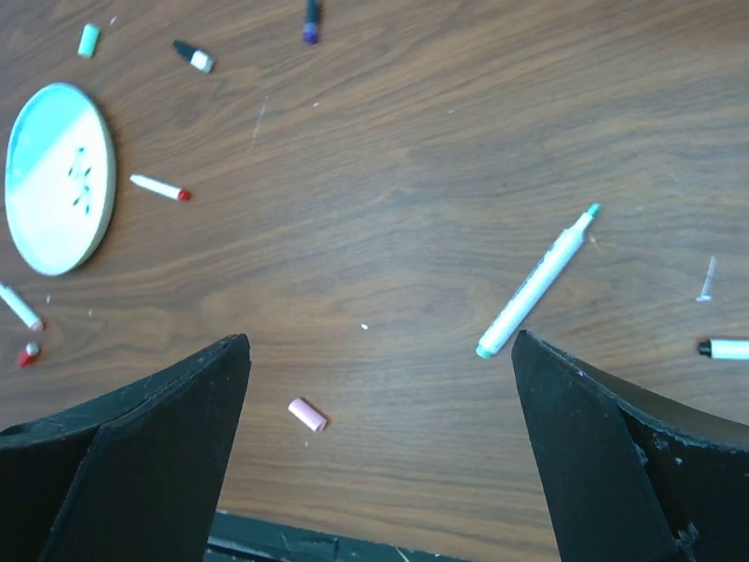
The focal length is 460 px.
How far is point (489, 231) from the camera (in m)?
0.29
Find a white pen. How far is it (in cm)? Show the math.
Position in the image: (565, 246)
Edges: (480, 356), (598, 203)
Apparent size = √((598 - 480)² + (356 - 203)²) = 193 px
Physical size ≈ 11.3 cm
Depth = focal length × physical size / apparent size = 460 × 11.3 / 193 = 26.9 cm
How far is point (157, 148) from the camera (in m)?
0.44
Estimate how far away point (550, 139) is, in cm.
27.4
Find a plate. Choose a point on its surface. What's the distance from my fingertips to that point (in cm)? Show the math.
Where the fingertips would meet: pixel (379, 343), depth ≈ 14.9 cm
Plate: pixel (61, 176), depth ≈ 50.8 cm
Ahead = object depth - fingertip depth = 50.8 - 14.9 = 35.9 cm
Right of the fingertips ≈ -35.9 cm
Down from the fingertips ≈ -14.3 cm
Total distance = √(ahead² + right² + down²) = √(35.9² + (-35.9)² + (-14.3)²) = 52.7 cm
